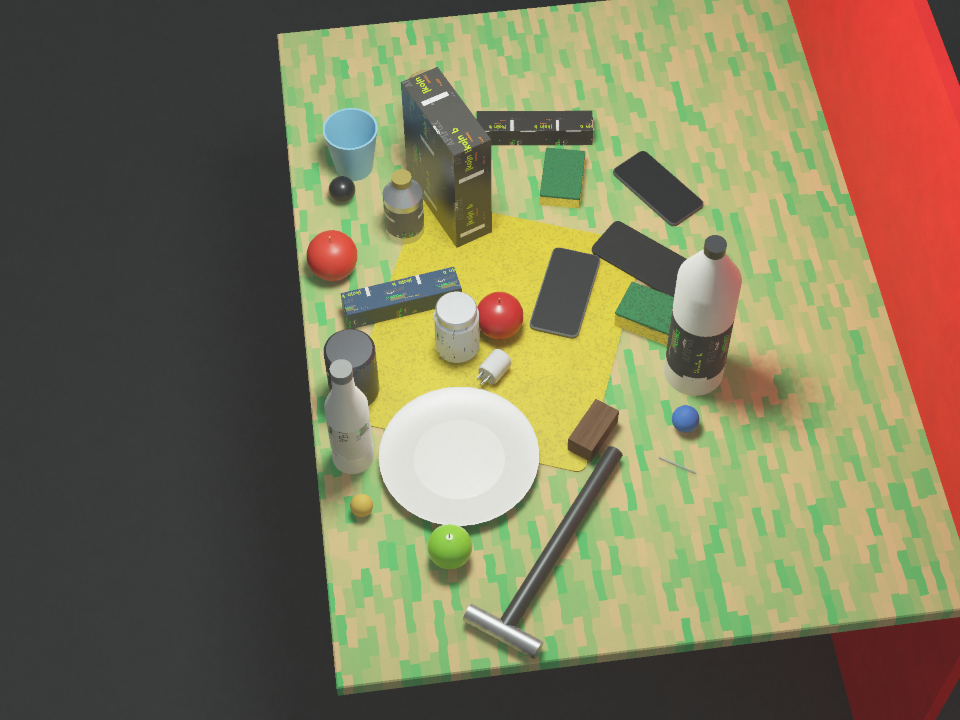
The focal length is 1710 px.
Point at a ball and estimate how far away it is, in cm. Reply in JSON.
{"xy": [361, 505], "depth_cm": 238.9}
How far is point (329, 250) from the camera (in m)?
2.584
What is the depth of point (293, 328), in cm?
354.2
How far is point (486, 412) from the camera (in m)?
2.491
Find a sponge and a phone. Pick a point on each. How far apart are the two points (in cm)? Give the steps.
Sponge: at (562, 178), depth ≈ 271.0 cm
Phone: at (658, 188), depth ≈ 272.3 cm
Gap across the image ≈ 15.4 cm
Depth gap = 272.3 − 271.0 = 1.3 cm
Total distance = √(gap across the image² + depth gap²) = √(15.4² + 1.3²) = 15.5 cm
